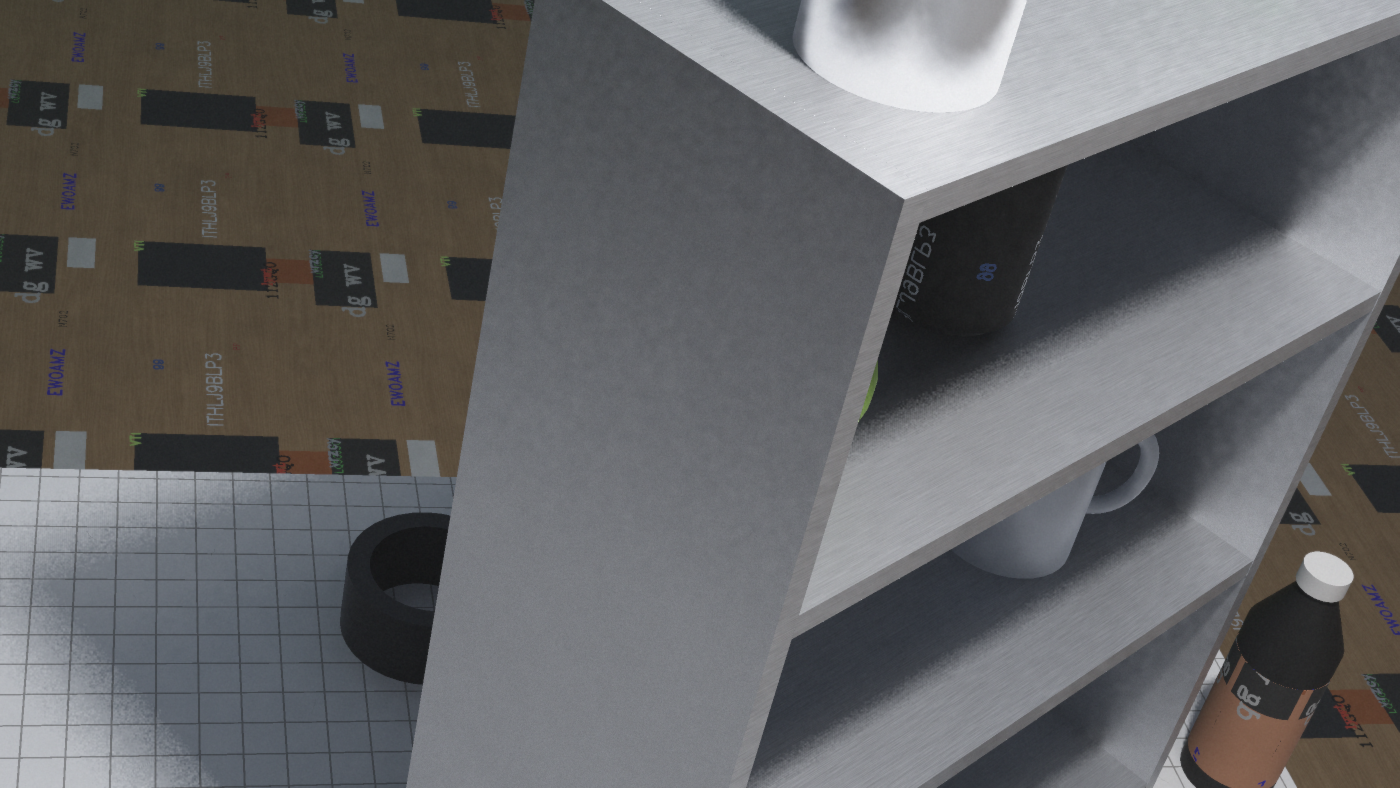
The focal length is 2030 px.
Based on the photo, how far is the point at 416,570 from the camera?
127.9 centimetres

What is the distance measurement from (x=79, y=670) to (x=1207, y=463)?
2.159 feet

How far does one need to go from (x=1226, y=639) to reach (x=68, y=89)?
174.7 centimetres

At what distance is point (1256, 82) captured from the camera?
779mm

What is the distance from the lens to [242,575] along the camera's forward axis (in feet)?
4.136

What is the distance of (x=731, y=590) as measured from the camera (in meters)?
0.753

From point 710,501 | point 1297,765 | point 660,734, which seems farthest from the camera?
point 1297,765

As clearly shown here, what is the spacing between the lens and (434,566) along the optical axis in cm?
127.9

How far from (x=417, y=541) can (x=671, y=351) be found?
22.21 inches

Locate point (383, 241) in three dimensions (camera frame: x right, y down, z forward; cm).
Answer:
(-42.5, -20.5, 272.0)

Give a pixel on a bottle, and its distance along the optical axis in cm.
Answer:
(1270, 681), 121.1 cm

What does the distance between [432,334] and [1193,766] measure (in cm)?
148.4

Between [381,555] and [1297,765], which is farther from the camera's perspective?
[1297,765]

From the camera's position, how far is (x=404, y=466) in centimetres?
235.4

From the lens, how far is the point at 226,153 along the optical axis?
2819 mm

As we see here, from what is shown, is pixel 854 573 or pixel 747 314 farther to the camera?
pixel 854 573

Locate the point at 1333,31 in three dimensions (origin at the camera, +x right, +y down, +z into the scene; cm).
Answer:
(25.5, -14.6, 81.4)

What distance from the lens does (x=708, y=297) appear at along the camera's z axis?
0.712 m
